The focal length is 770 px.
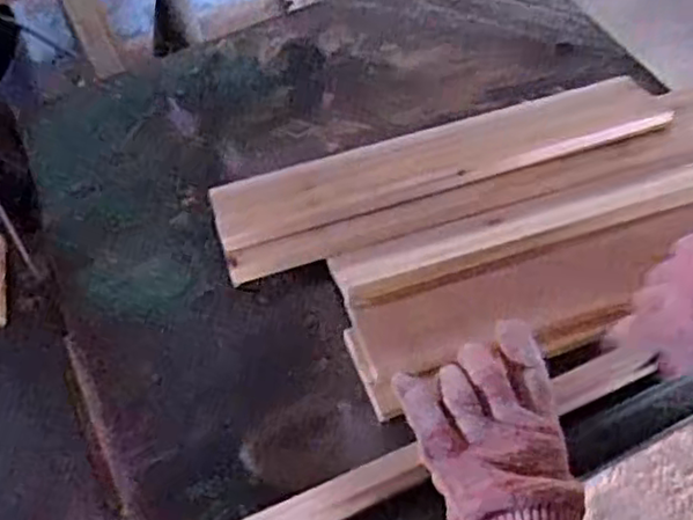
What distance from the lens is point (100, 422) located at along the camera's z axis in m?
0.61

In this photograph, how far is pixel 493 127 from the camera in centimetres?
71.9

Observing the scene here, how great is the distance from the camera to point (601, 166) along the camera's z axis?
68.7 centimetres

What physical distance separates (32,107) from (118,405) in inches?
14.37

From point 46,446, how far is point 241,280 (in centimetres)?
20.2

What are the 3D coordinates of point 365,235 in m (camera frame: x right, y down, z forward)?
(0.015, -0.020, 0.656)

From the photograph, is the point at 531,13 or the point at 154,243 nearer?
the point at 154,243

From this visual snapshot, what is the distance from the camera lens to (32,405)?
62.4cm

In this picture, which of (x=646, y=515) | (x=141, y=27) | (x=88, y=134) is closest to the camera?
(x=88, y=134)

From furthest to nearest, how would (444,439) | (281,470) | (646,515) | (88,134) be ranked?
(646,515) → (88,134) → (281,470) → (444,439)

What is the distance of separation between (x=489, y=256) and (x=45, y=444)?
0.39m

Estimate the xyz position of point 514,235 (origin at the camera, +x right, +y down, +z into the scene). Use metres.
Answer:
(0.137, -0.020, 0.640)

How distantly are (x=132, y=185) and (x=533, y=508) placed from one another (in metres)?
0.48

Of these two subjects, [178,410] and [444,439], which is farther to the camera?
[178,410]

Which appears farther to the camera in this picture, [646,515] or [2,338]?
[646,515]

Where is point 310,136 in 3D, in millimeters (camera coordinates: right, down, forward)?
(-35, -120, 754)

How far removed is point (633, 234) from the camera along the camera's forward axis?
0.64 meters

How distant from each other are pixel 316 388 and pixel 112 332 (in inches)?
7.35

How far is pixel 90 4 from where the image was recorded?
1.03m

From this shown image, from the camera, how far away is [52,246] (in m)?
0.70

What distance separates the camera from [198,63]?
0.83 m

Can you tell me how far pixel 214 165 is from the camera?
75.0cm

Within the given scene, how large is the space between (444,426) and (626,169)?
0.33m
